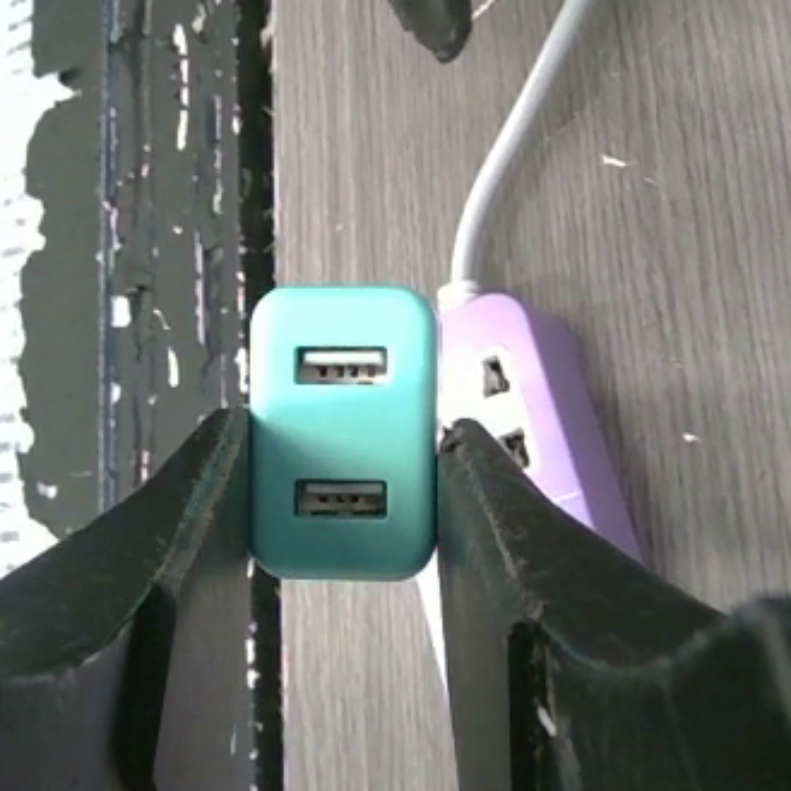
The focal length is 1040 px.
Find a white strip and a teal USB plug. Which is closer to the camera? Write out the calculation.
White strip: at (3, 433), depth ~ 39.1 cm
Teal USB plug: at (342, 337), depth ~ 14.0 cm
Depths: 14.0 < 39.1
Closer to the camera: teal USB plug
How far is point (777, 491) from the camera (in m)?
0.25
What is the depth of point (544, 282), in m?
0.29
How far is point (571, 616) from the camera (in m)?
0.08
